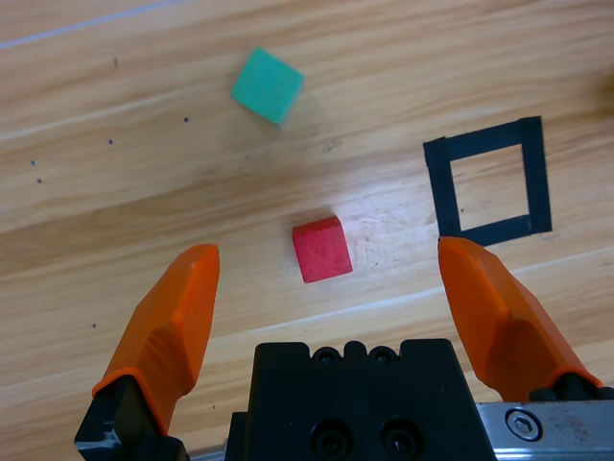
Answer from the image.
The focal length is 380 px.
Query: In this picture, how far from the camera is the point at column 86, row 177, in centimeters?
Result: about 32.2 cm
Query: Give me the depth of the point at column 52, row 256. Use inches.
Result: about 13.2 in
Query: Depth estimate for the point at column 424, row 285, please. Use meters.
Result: about 0.346 m
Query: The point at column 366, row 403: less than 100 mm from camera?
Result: yes
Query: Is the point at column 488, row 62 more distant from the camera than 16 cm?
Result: yes
